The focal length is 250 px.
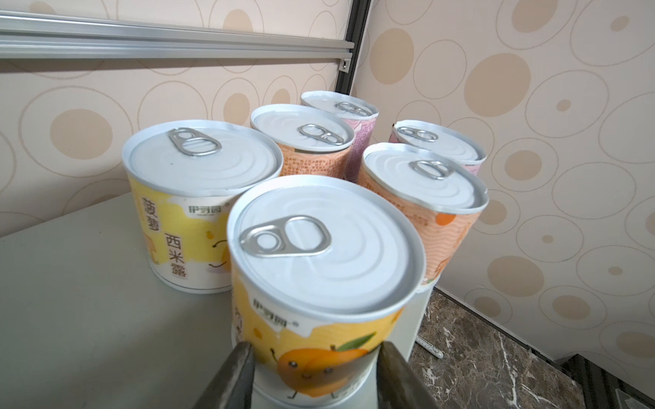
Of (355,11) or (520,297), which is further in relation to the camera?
(520,297)

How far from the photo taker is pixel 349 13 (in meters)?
0.587

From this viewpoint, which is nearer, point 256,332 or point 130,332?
point 256,332

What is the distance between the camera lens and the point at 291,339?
0.261 ft

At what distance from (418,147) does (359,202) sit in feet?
0.298

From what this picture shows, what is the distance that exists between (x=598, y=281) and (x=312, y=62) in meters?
0.717

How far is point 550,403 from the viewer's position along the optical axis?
0.495m

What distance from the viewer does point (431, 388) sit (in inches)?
18.34

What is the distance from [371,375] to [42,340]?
143 millimetres

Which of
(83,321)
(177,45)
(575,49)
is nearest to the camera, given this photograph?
(83,321)

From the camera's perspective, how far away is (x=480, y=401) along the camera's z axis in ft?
1.532

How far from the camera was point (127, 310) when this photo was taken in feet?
0.382

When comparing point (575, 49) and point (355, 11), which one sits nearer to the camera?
point (575, 49)

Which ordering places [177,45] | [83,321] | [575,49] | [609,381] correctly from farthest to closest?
[609,381], [575,49], [177,45], [83,321]

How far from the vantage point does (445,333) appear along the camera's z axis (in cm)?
56.3

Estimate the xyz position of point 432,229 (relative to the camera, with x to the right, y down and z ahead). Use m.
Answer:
(0.053, 0.012, 0.133)

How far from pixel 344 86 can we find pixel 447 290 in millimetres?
588

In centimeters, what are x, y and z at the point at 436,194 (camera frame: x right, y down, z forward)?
(5.8, -0.5, 14.1)

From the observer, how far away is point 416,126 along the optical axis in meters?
0.234

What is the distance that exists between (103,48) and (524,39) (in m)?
0.625

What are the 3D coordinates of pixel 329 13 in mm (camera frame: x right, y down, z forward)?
(2, -369, 532)

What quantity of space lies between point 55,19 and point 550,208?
774 millimetres

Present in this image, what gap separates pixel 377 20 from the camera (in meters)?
0.585
